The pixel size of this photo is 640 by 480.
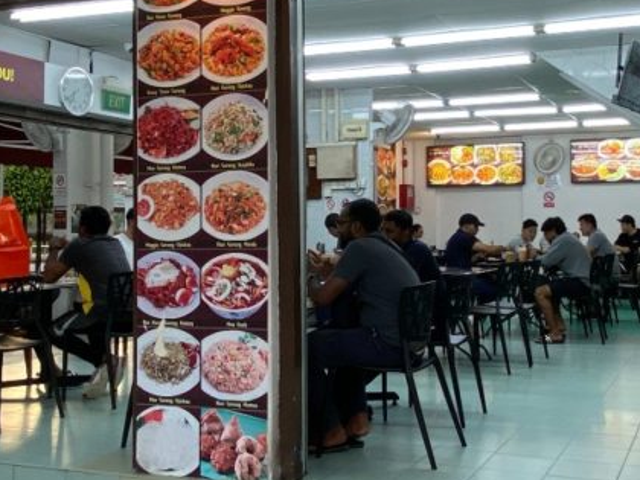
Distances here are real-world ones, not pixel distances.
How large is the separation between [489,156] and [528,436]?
44.2ft

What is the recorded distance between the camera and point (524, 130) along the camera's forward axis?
16.6 m

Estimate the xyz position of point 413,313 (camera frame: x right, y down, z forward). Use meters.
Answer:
(0.46, 0.35, 4.23)

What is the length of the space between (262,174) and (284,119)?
0.26 m

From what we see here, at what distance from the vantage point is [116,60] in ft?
31.8

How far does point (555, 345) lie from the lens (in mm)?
7917

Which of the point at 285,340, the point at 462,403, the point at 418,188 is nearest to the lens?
the point at 285,340

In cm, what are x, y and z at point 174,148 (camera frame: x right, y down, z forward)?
(-65, -42, 402)

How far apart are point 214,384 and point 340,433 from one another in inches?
31.5

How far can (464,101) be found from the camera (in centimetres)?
1290

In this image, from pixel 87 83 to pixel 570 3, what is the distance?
454 centimetres

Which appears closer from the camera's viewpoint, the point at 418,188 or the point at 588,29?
the point at 588,29

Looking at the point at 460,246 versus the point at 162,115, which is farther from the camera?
the point at 460,246

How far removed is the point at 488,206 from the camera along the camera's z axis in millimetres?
17744

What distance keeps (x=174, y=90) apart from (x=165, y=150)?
0.27 meters

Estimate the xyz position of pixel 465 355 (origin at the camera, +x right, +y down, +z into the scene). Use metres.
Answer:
(1.19, 0.93, 7.07)

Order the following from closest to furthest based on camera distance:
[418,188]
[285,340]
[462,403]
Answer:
[285,340] < [462,403] < [418,188]

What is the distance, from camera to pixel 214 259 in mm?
3931

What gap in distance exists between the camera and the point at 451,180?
58.6 feet

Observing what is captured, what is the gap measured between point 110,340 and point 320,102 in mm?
6634

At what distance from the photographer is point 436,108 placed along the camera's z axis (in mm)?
13791

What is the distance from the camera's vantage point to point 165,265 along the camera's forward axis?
160 inches
